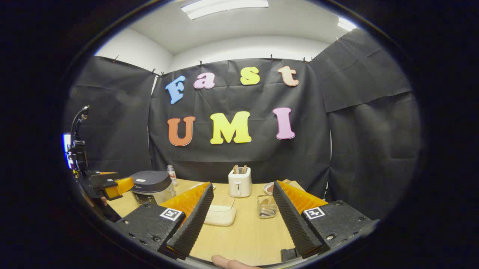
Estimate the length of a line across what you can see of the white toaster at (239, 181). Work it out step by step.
Actual size ≈ 13.2 cm
Opposite edges: (228, 182), (251, 181)
Size in pixels = √((251 − 228)² + (182 − 181)²) = 23 px
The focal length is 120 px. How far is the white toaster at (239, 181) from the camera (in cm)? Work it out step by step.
Distance = focal length × actual size / size in pixels = 120 × 13.2 / 23 = 68.9 cm
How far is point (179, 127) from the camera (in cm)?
104.5
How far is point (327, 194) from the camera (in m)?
0.840
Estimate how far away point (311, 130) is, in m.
0.940
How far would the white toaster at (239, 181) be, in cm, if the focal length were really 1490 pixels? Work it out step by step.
Distance = focal length × actual size / size in pixels = 1490 × 13.2 / 23 = 855.1 cm
